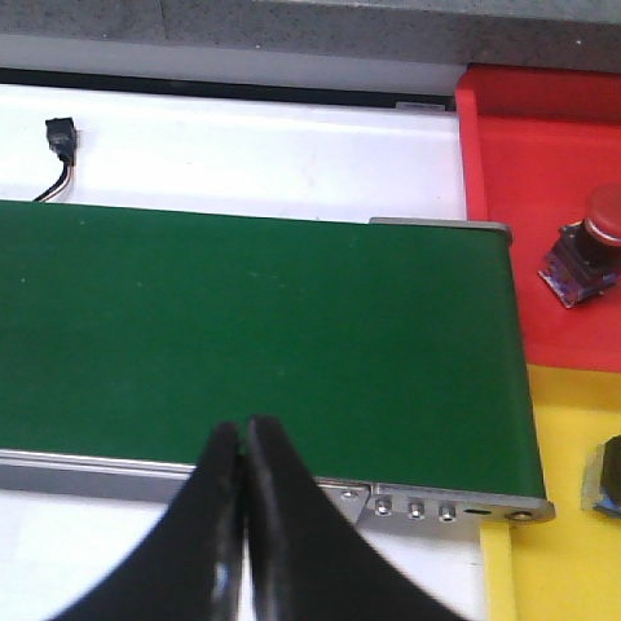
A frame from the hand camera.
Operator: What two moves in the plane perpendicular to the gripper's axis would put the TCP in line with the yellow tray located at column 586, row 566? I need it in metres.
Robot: It's 0.170 metres right and 0.171 metres down in the gripper's frame.
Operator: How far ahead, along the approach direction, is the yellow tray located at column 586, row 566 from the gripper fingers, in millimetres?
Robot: About 160 millimetres along the axis.
